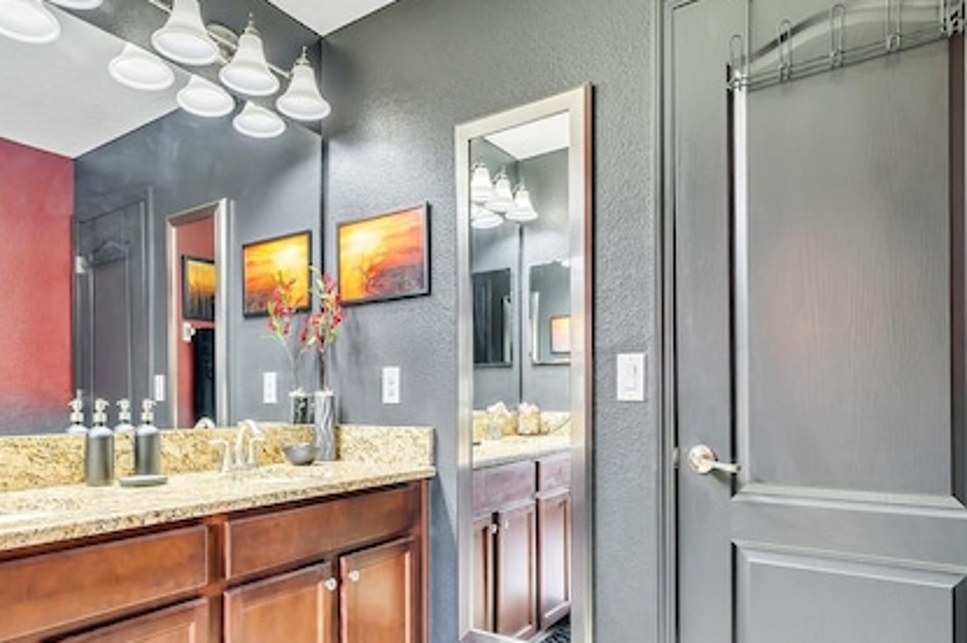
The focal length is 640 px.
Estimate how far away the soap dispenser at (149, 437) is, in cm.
183.1
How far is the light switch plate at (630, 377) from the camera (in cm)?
176.1
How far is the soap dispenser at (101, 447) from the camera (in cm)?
172.6
